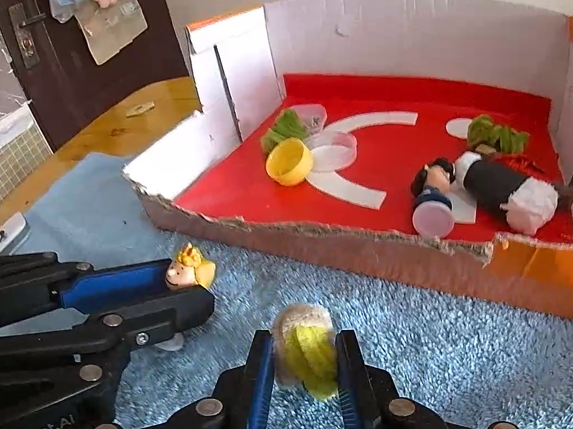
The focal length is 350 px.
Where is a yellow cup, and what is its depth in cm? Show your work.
Location: (291, 161)
Opposite edges: (275, 181), (304, 144)
Size in pixels = √((304 − 275)² + (181 − 144)²) = 47 px
Physical size ≈ 3.0 cm
Depth = focal length × physical size / size in pixels = 350 × 3.0 / 47 = 22.3 cm
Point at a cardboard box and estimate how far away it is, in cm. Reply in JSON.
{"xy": [482, 43], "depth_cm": 21.4}
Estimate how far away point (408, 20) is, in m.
0.232
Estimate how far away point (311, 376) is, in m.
0.109
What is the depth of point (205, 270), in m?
0.147
